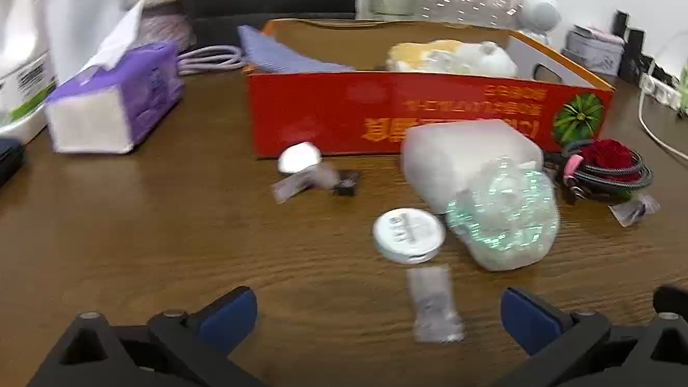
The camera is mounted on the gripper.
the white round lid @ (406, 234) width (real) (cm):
4.2
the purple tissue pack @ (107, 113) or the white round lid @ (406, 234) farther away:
purple tissue pack
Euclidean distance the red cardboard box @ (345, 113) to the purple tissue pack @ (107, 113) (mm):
211
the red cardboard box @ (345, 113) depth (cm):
28.4
